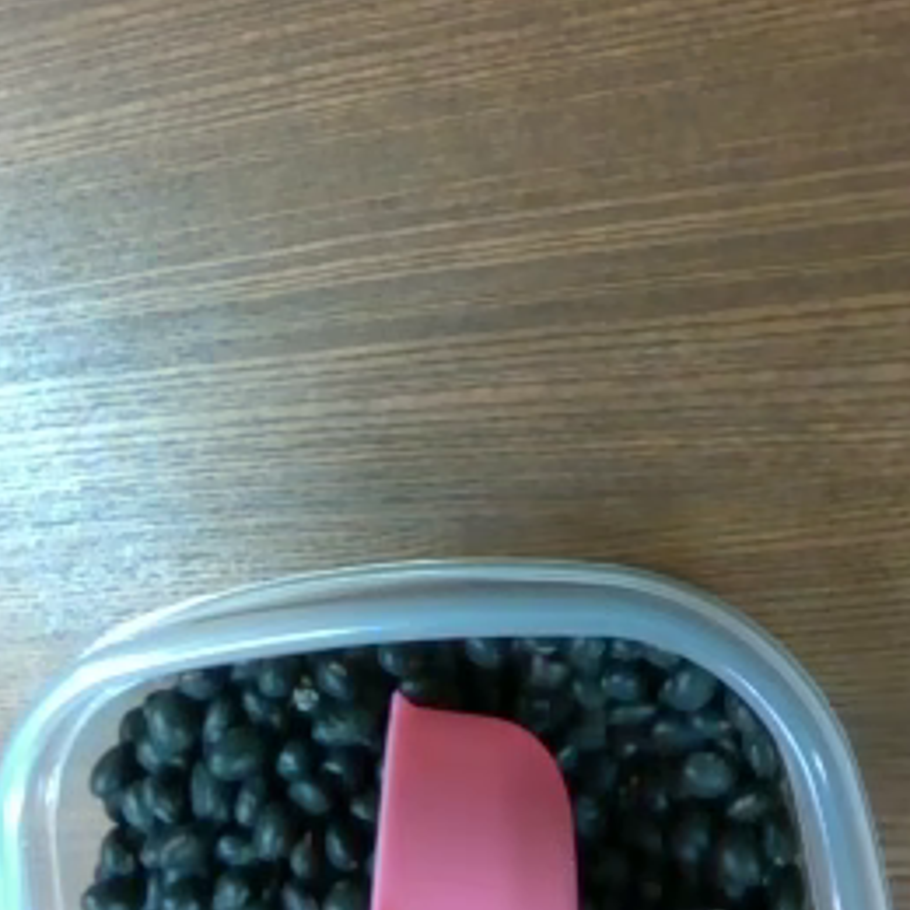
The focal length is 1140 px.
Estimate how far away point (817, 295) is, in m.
0.250
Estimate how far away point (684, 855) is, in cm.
21.4
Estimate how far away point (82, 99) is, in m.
0.298
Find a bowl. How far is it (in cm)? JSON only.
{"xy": [435, 596], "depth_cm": 19.5}
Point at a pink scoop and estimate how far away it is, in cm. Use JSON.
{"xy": [474, 904], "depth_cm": 18.6}
